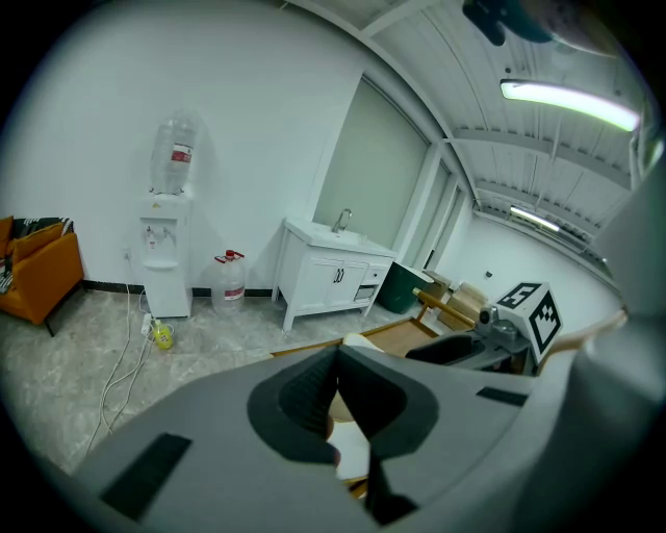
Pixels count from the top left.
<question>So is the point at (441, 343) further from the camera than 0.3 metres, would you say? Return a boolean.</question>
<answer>False</answer>
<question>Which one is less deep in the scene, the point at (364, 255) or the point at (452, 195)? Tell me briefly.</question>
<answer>The point at (364, 255) is closer to the camera.</answer>
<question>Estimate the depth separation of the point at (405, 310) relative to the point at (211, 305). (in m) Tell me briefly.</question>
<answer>The gap is 0.88 metres.</answer>
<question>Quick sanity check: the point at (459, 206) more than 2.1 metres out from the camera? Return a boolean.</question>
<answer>True</answer>
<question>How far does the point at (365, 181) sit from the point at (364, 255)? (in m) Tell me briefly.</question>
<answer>Roughly 0.93 metres.</answer>
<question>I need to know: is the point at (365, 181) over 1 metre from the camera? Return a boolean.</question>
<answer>True</answer>
